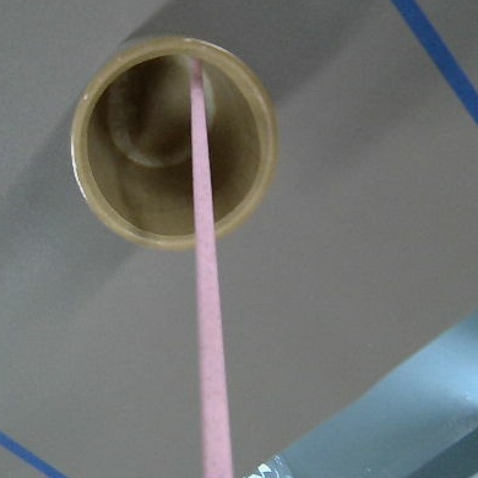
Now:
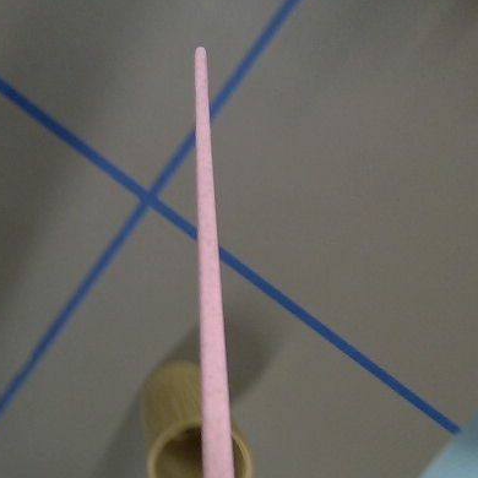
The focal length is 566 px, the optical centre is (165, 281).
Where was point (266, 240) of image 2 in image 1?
out of view
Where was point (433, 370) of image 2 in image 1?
out of view
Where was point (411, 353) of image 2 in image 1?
out of view
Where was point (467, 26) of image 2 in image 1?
out of view
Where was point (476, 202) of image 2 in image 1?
out of view
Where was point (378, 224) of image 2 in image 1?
out of view
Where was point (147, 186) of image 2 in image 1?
out of view
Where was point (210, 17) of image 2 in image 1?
out of view
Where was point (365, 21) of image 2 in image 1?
out of view
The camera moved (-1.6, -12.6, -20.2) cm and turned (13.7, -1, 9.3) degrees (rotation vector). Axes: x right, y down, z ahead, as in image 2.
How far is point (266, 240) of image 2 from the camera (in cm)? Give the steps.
Same point in image 1: out of view, so can't triangulate
Estimated depth: about 51.0 cm
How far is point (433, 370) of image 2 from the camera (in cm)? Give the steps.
Same point in image 1: out of view, so can't triangulate
Estimated depth: about 54.3 cm
